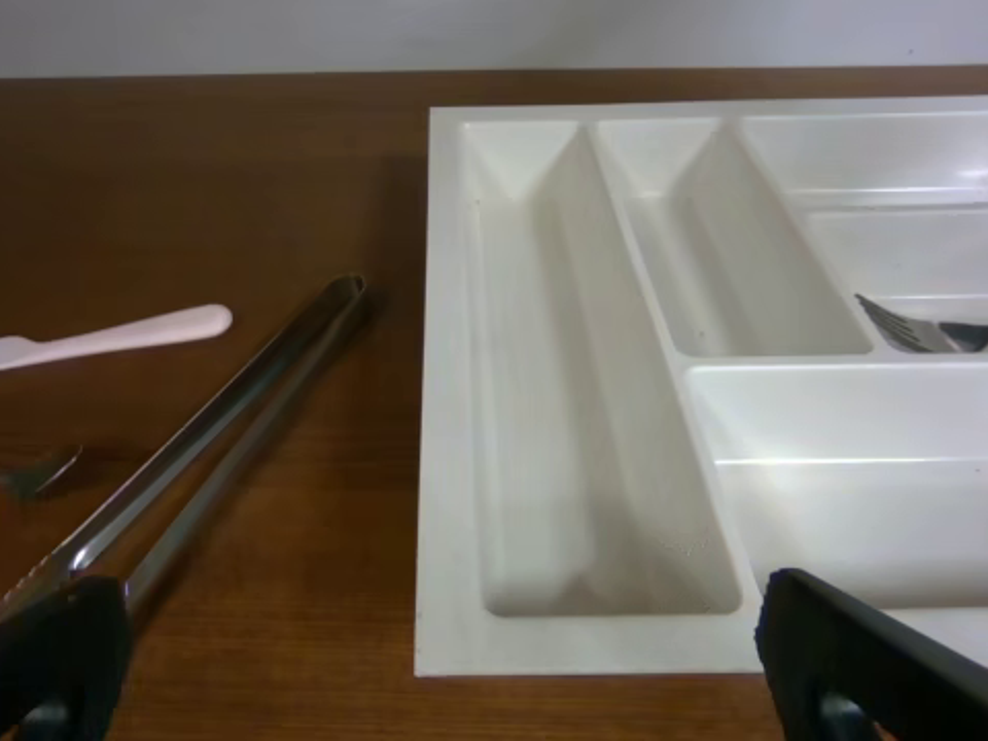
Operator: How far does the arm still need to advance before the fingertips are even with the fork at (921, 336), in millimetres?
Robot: 229 millimetres more.
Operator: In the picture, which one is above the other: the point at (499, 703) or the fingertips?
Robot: The fingertips appear above the point at (499, 703) in the picture.
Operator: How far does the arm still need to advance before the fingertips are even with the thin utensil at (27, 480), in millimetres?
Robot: 157 millimetres more.
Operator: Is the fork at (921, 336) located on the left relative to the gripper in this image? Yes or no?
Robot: no
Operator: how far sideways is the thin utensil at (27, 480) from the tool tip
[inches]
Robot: Best guess: 6.9 inches to the left.
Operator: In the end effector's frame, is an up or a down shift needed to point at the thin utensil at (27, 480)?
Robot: Move down.
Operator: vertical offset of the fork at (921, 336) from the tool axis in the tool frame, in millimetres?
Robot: You'd move 55 millimetres down.
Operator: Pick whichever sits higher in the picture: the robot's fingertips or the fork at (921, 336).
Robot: In the picture, the fork at (921, 336) appears higher than the robot's fingertips.
